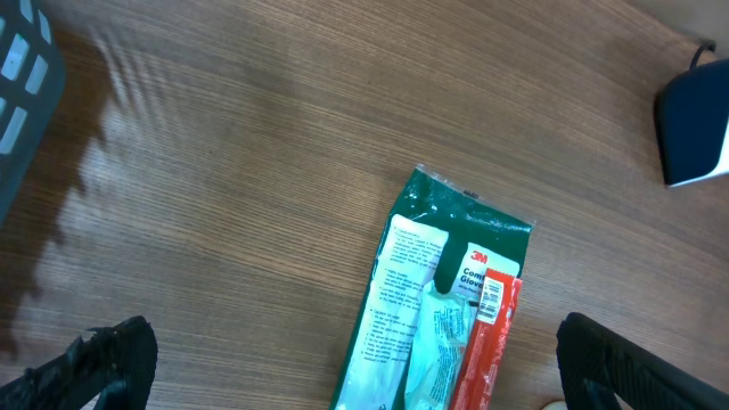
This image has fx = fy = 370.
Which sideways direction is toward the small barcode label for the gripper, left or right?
Right
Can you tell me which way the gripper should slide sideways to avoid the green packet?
Left
